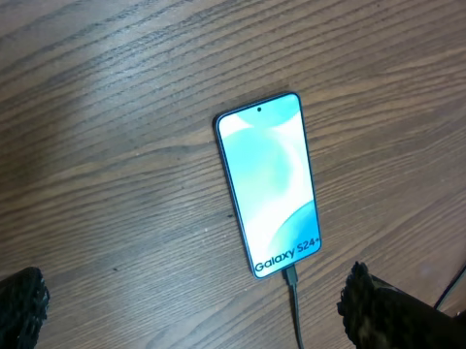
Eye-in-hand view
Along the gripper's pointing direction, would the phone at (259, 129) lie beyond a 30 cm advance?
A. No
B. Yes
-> A
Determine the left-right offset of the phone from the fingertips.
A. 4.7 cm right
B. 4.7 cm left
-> A
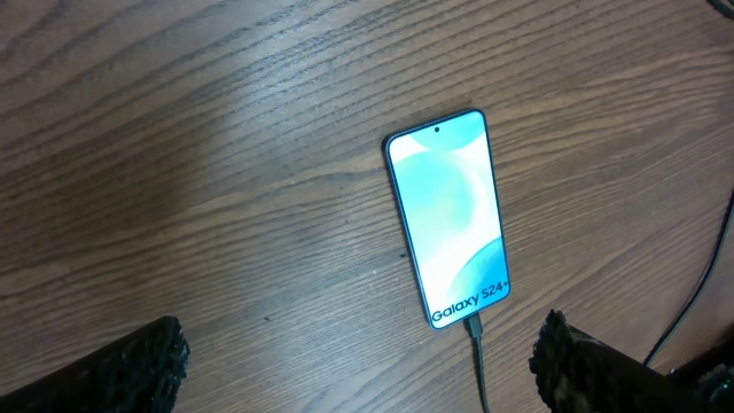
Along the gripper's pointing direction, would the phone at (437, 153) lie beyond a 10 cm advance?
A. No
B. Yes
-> B
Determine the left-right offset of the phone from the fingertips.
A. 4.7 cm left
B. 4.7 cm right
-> B
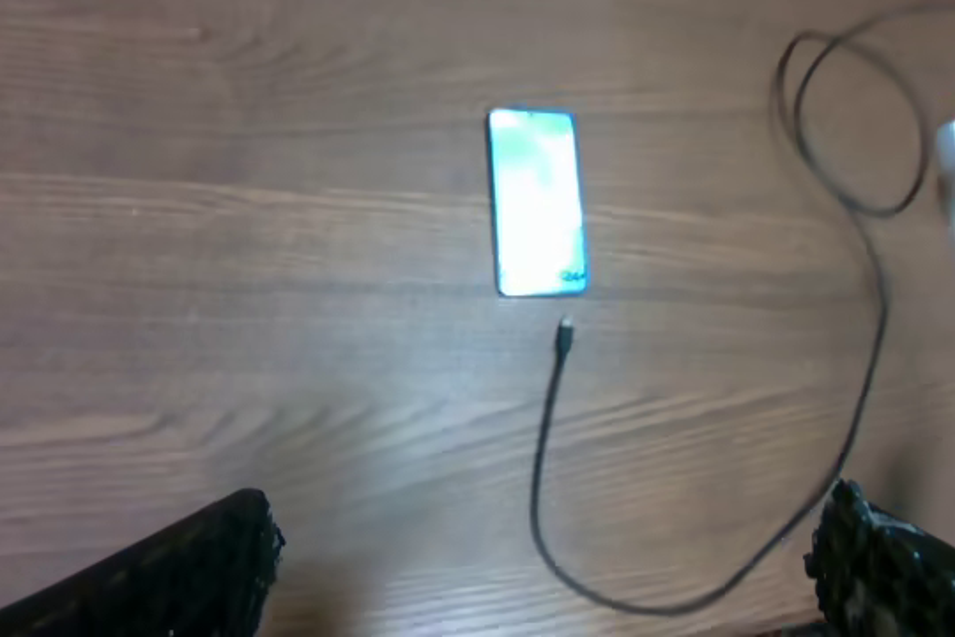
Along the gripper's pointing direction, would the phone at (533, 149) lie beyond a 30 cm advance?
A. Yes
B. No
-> A
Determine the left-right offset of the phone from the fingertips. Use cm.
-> 2.0 cm left.
